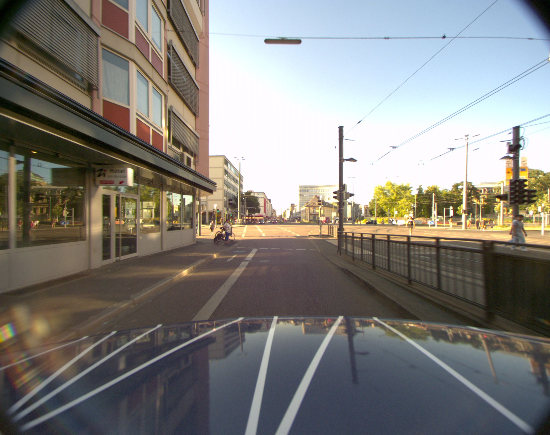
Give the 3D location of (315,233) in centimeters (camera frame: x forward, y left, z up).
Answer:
(2253, -460, -162)

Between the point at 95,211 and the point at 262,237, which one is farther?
the point at 262,237

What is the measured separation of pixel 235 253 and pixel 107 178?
239 inches

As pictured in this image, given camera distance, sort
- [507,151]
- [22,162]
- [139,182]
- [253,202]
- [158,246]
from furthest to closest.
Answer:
[253,202], [507,151], [158,246], [139,182], [22,162]

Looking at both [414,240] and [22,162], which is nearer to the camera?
[22,162]

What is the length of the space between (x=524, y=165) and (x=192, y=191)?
2866cm

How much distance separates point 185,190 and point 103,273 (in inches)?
201

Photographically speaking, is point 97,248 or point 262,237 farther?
point 262,237

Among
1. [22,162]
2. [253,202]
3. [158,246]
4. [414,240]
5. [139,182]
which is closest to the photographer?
[22,162]

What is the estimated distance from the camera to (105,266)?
5.88 m

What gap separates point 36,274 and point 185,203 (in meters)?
7.81

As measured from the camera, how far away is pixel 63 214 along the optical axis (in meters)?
5.08

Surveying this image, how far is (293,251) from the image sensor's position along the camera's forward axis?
33.4 feet

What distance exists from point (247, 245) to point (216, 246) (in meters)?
2.02

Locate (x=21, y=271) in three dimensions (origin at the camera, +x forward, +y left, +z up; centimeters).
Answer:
(397, 523, -107)

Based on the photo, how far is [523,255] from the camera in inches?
351

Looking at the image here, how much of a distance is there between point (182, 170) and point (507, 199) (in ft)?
56.1

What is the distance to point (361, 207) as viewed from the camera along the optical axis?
6182 centimetres

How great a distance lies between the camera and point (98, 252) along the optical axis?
222 inches

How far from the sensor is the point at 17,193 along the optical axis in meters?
10.8

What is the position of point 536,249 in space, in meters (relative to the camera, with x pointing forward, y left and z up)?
(11.95, -16.10, -1.83)

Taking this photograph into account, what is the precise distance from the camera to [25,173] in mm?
7674

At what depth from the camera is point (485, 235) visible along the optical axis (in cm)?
2453
